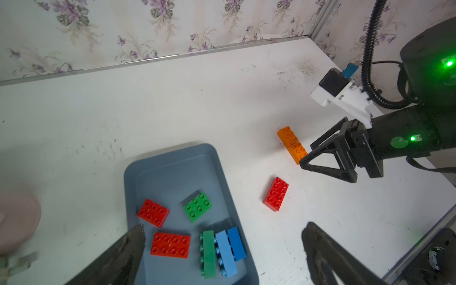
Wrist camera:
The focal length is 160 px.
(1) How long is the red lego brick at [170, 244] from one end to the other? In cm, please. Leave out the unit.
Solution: 6.2
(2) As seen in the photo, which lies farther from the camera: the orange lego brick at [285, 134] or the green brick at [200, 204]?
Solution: orange lego brick
